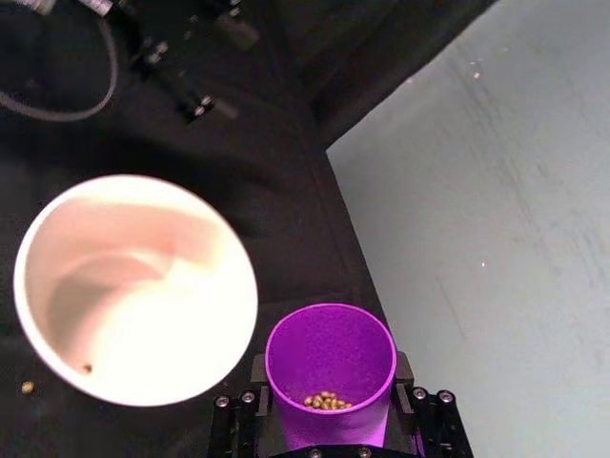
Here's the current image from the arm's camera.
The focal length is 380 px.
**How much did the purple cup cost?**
I can't tell the purple cup's price from a photo.

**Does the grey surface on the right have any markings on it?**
Yes, it has faint dark streaks or scuffs and a few small light specks.

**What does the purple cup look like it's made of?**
It looks like plastic.

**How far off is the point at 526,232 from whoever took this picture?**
62.3cm.

